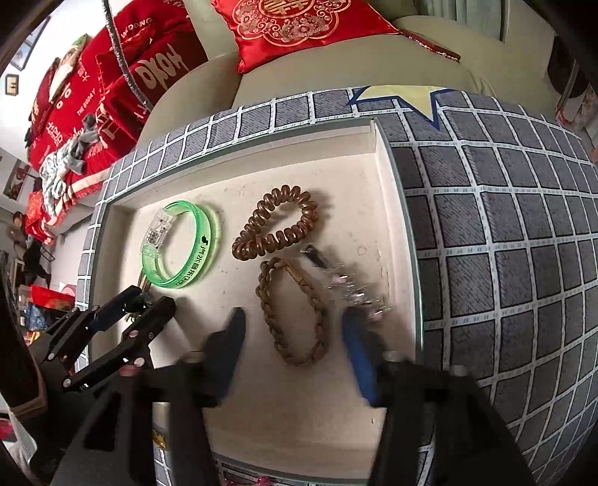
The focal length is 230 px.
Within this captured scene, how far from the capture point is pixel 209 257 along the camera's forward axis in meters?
0.166

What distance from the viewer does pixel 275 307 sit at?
14.1 cm

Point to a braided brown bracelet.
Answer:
[295,313]

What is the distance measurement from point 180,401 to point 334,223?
0.127 m

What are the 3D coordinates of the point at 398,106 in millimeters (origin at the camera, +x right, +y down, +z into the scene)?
(93, -131, 156)

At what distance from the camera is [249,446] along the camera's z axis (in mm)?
120

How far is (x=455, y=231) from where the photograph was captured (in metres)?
0.120

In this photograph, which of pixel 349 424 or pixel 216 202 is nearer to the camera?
pixel 349 424

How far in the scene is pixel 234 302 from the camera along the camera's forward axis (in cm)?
15.0

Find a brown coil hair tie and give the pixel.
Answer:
(276, 227)

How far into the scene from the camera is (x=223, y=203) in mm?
177

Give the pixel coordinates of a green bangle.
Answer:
[202, 257]

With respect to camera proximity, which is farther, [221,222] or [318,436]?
[221,222]

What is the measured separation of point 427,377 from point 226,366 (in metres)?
0.078

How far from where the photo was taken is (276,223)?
0.156 metres

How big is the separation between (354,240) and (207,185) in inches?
5.35

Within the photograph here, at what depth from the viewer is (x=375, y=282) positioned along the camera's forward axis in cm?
12.7

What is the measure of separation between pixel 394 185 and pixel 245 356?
13.6 centimetres

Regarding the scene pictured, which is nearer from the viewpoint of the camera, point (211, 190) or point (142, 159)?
point (211, 190)

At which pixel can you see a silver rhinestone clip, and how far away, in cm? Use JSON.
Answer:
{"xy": [355, 288], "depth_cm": 12.9}

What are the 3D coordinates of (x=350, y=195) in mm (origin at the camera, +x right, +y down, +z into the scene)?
(38, -40, 146)
